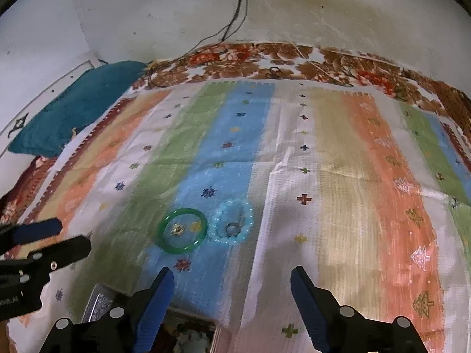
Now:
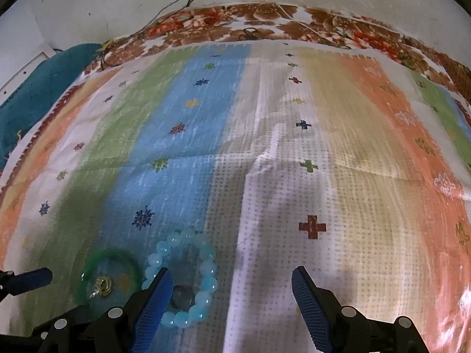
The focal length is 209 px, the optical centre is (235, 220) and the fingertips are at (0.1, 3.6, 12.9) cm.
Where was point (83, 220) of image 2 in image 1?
[161, 193]
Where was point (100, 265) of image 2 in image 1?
[175, 218]
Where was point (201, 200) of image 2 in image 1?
[245, 184]
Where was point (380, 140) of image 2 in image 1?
[355, 157]
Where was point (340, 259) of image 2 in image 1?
[318, 215]
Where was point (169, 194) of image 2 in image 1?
[225, 181]
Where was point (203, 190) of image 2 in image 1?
[246, 179]
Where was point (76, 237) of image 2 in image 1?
[154, 203]
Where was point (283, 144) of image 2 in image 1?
[291, 158]
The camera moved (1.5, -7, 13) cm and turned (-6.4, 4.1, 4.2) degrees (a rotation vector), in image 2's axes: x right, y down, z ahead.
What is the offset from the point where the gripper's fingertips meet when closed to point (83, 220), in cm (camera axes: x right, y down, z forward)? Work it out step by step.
Match in image 1: (161, 193)
Lens distortion: too large to triangulate
Depth by eye ≈ 18.1 cm
Right of the camera ≈ -16.3 cm
Down from the camera ≈ -0.1 cm
From the fingertips = (right, down, depth) − fingertips = (-16.3, -0.1, 18.1) − (0.1, 3.6, 12.9) = (-16.4, -3.7, 5.2) cm
Between the fingers? no
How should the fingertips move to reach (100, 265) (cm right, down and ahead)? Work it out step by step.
Match in image 1: (175, 218)
Lens distortion: too large to triangulate
Depth by eye ≈ 15.8 cm
Right of the camera ≈ -12.3 cm
Down from the camera ≈ 4.1 cm
From the fingertips = (right, down, depth) − fingertips = (-12.3, 4.1, 15.8) − (0.1, 3.6, 12.9) = (-12.4, 0.5, 2.9) cm
Between the fingers? no
